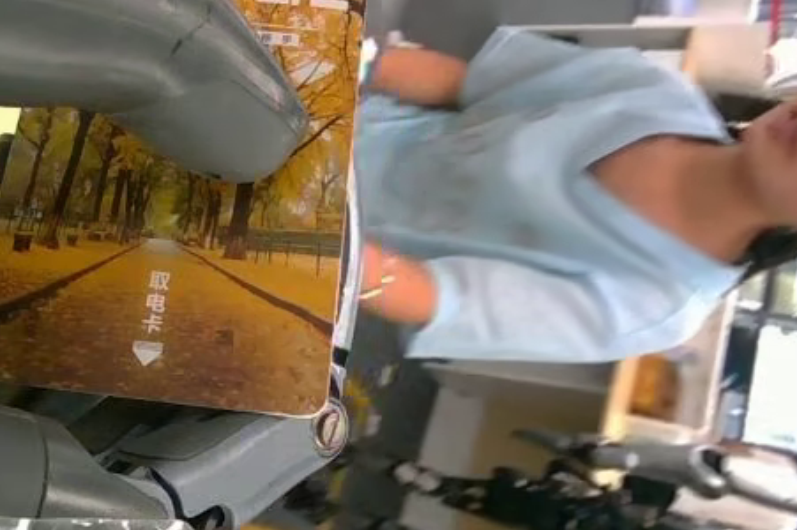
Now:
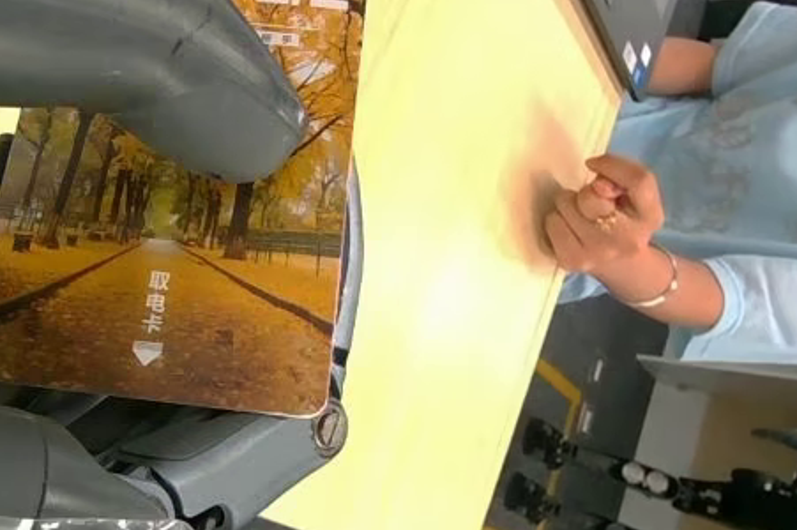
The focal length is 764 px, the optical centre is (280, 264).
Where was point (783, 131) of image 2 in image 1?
[512, 142]
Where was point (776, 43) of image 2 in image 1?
[513, 63]
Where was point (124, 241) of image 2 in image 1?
moved
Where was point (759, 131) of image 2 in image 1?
[491, 141]
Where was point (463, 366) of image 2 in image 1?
hidden
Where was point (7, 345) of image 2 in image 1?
on the gripper
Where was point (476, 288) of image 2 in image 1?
hidden
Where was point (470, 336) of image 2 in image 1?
hidden
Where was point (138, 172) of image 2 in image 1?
moved
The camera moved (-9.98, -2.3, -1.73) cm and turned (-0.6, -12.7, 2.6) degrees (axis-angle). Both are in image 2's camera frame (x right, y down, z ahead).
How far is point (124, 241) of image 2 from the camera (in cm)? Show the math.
Match in image 1: it moved, so can't triangulate
Depth ≈ 12.1 cm
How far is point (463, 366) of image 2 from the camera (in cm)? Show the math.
Match in image 1: hidden, so can't triangulate
Depth ≈ 51.0 cm
